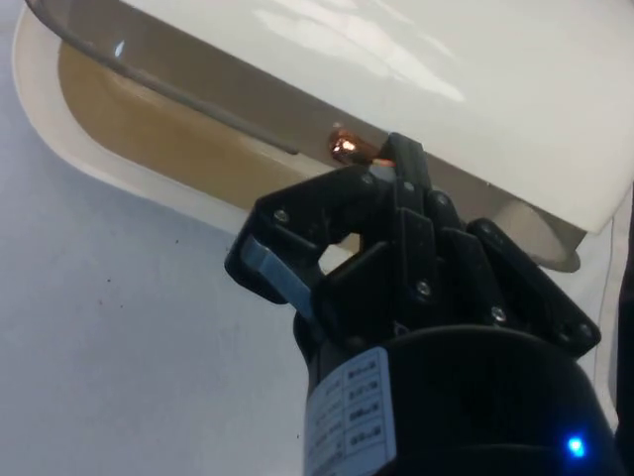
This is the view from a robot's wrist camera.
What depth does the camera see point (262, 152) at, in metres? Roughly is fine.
0.52 m

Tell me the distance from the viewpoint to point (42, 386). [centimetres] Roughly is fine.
59 cm

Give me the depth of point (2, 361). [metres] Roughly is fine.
0.57 m

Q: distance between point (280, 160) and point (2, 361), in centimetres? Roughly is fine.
33 cm

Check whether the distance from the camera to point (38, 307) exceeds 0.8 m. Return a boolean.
False

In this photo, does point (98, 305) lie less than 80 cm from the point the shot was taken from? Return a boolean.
True

